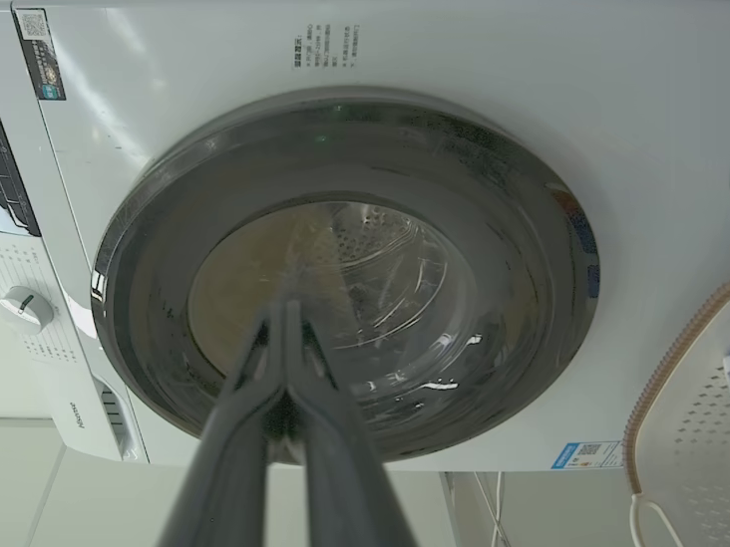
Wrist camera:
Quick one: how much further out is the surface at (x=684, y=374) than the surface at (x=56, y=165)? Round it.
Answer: 15 cm.
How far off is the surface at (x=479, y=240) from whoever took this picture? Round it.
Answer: 46 cm.
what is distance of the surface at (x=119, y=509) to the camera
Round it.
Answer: 126 cm.
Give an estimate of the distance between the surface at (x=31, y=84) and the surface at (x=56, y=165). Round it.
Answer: 7 cm.
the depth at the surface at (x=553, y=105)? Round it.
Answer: 42 cm.
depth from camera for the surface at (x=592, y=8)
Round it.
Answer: 38 cm.
